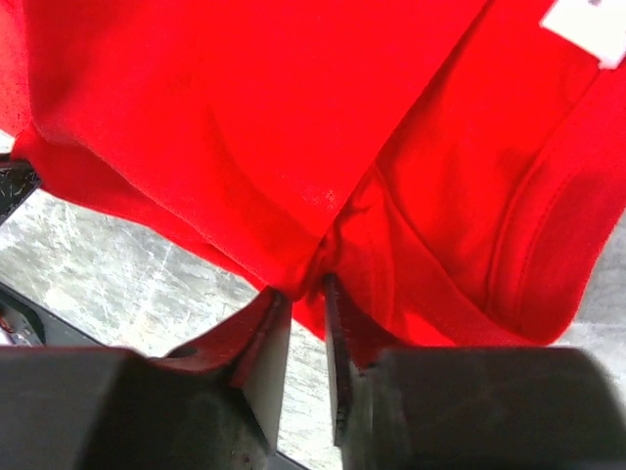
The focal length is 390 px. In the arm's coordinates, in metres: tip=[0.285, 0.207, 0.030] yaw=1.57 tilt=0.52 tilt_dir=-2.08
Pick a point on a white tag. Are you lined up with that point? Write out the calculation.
White tag: pixel (590, 23)
Going straight down, the gripper lands at: (307, 280)
Error right in the picture: about 0.064 m
Error up in the picture: about 0.092 m
Picture right, in the arm's axes = (cos(yaw), sin(yaw)) = (cos(1.57), sin(1.57)) = (0.001, 1.000)
Picture up, in the arm's axes = (-sin(yaw), cos(yaw)) = (-1.000, 0.001)
Move = error right * picture right + error up * picture up = 0.064 * (0.001, 1.000) + 0.092 * (-1.000, 0.001) = (-0.092, 0.064) m
New position = tip + move = (0.285, 0.207) + (-0.092, 0.064) = (0.193, 0.271) m
Distance to move = sqrt((-0.092)^2 + 0.064^2) = 0.112 m
Lined up (within 0.02 m)? 0.112 >= 0.02, so no
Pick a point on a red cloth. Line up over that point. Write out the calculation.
Red cloth: pixel (424, 151)
Going straight down, the gripper lands at: (307, 280)
Error right in the picture: about 0.034 m
Error up in the picture: about 0.054 m
Picture right, in the arm's axes = (cos(yaw), sin(yaw)) = (cos(1.57), sin(1.57)) = (0.001, 1.000)
Picture up, in the arm's axes = (-sin(yaw), cos(yaw)) = (-1.000, 0.001)
Move = error right * picture right + error up * picture up = 0.034 * (0.001, 1.000) + 0.054 * (-1.000, 0.001) = (-0.054, 0.034) m
New position = tip + move = (0.285, 0.207) + (-0.054, 0.034) = (0.231, 0.241) m
Distance to move = sqrt((-0.054)^2 + 0.034^2) = 0.064 m
Lined up before moving (within 0.02 m)? 0.064 >= 0.02, so no
